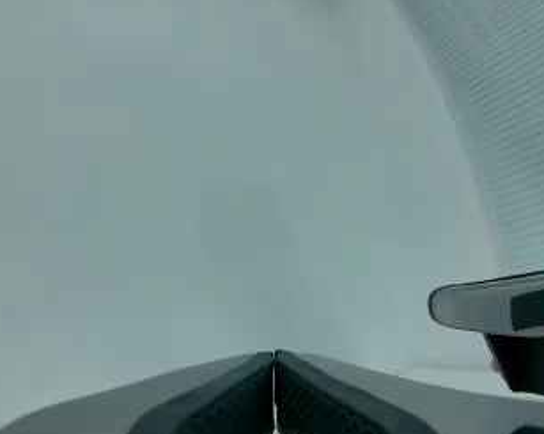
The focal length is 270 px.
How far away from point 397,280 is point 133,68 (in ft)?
3.168

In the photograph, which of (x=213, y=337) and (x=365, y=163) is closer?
(x=213, y=337)

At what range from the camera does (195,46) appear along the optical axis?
683 mm

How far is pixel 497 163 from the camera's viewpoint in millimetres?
691

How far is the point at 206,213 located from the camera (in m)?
0.546

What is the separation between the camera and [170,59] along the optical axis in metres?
0.626

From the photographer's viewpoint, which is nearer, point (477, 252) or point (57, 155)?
point (57, 155)

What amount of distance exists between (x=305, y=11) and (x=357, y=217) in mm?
1055

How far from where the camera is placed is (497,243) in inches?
27.19

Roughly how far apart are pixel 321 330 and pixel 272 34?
1009 mm

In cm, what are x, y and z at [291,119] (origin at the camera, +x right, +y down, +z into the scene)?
(6.0, -29.4, 77.8)

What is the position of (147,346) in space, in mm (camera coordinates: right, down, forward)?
(-213, 225, 409)

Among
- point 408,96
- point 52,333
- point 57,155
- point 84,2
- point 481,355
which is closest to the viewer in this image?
point 52,333

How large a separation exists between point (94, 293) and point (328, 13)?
5.310 feet

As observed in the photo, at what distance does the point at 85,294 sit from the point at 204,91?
1.796 ft

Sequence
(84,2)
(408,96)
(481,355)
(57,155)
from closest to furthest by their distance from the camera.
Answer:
(57,155) < (84,2) < (481,355) < (408,96)

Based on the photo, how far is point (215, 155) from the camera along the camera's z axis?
0.602 meters

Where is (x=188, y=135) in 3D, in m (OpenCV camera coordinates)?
(-0.190, -0.188, 0.582)

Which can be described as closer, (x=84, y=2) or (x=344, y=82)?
(x=84, y=2)

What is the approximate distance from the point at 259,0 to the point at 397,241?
1.122 metres

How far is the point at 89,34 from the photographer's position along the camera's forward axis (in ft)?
1.713

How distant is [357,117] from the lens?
0.985 m

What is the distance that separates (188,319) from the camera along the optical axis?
1.508ft
